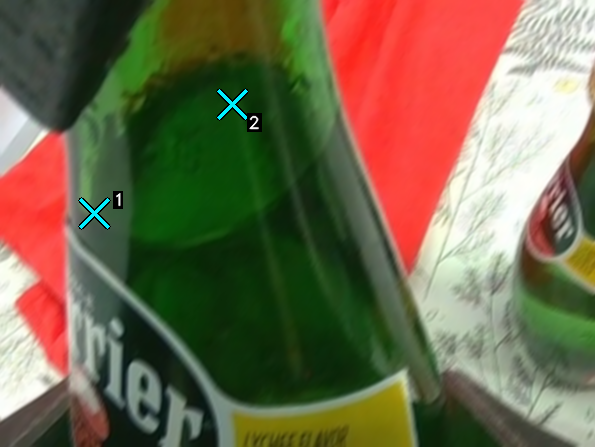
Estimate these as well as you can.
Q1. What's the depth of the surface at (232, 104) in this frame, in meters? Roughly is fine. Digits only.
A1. 0.07

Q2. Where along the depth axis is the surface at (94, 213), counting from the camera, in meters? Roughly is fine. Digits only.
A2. 0.08

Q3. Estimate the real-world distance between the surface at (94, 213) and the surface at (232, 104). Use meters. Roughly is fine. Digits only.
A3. 0.02

